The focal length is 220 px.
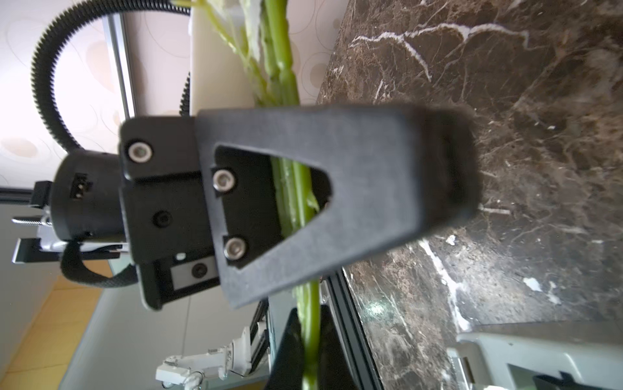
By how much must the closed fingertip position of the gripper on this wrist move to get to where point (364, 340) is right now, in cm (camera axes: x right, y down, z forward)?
(7.8, 14.7, 22.1)

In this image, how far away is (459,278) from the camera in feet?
0.667

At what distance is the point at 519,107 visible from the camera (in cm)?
17.2

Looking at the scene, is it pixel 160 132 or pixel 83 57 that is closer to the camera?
pixel 160 132

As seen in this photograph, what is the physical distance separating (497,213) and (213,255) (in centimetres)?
21.5

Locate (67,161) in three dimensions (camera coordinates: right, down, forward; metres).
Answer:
(-0.142, -0.018, 0.127)

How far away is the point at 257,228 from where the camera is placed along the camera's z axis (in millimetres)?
76

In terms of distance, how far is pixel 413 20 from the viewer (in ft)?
0.914

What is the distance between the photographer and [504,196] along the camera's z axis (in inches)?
6.97

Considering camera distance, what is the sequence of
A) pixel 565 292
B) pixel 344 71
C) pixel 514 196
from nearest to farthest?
pixel 565 292
pixel 514 196
pixel 344 71

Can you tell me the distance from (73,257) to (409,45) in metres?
0.372

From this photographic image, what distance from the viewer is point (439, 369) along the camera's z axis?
0.704ft

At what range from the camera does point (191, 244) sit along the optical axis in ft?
0.278

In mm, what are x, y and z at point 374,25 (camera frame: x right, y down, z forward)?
(105, -253, 352)

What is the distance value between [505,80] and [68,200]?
31.6cm

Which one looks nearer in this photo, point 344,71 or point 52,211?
point 52,211

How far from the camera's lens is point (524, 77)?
17.1cm

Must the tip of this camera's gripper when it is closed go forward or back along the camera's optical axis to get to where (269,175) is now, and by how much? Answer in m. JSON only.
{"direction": "back", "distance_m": 0.018}

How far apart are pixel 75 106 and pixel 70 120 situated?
0.036 meters

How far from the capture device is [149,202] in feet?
0.261

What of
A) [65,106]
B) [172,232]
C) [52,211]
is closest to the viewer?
[172,232]

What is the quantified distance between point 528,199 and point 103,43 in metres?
0.692

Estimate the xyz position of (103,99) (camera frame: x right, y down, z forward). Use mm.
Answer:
(-465, -197, 487)

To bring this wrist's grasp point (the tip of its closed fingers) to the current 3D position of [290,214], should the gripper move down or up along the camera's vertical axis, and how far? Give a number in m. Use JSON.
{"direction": "up", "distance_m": 0.044}

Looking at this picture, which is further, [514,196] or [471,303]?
[471,303]

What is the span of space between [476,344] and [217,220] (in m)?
0.233

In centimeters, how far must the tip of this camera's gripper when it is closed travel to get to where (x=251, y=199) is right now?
5.7
